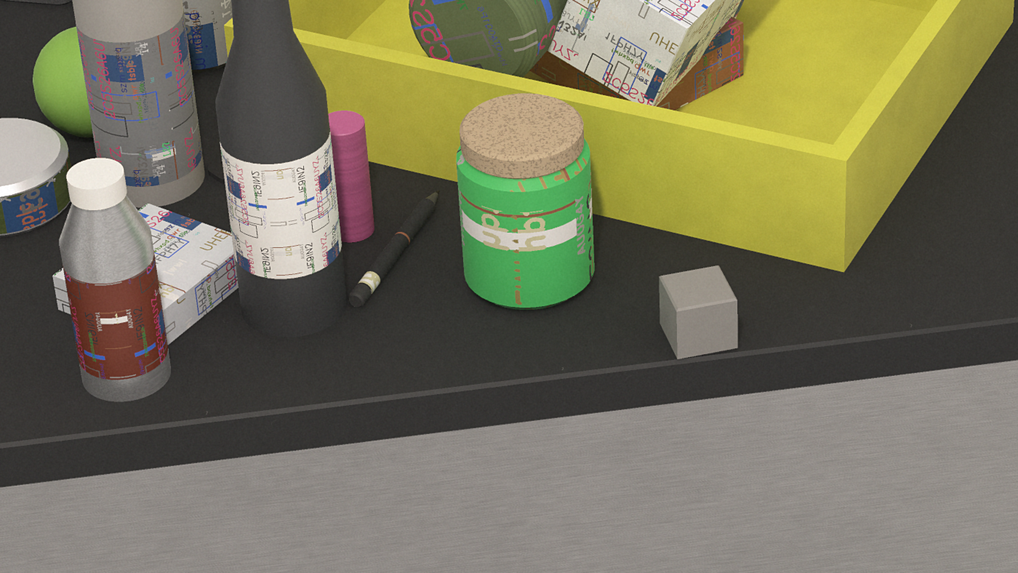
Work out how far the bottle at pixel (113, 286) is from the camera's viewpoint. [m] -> Around 1.54 metres
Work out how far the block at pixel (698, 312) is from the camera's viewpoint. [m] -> Around 1.57 metres
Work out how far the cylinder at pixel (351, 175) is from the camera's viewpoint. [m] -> Around 1.67 metres
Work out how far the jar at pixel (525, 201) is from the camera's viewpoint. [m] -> Around 1.58 metres
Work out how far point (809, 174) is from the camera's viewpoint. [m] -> Around 1.62 metres
